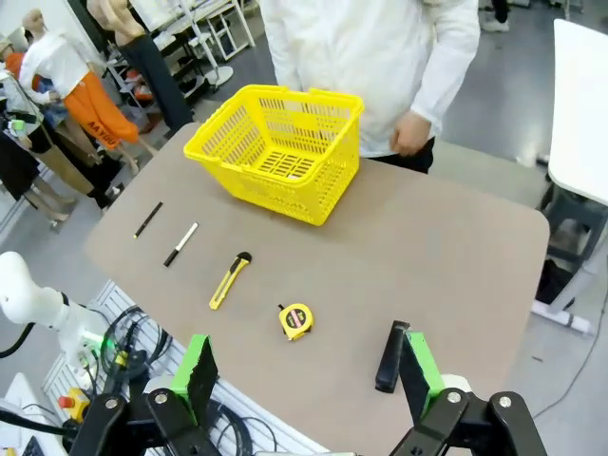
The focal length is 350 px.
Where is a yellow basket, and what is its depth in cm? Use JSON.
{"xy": [279, 146], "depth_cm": 92.1}
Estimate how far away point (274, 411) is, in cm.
55.7
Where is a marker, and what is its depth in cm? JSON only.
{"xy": [195, 225], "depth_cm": 86.2}
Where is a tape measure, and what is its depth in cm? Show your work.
Location: (296, 318)
Opposite edges: (294, 304), (298, 337)
Size in the image = √((298 - 294)² + (337 - 304)²) = 33 px
Physical size ≈ 6.3 cm
Depth = focal length · physical size / size in the image = 350 · 6.3 / 33 = 66.8 cm
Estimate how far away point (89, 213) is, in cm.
268.4
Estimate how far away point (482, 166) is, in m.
1.854
